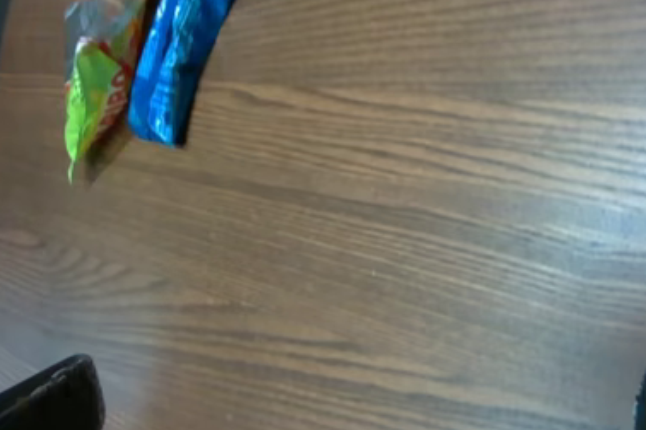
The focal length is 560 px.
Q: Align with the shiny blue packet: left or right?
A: Left
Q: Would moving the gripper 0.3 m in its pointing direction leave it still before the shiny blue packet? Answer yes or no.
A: Yes
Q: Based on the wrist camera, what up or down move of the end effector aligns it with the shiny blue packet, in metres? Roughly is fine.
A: Up: 0.02 m
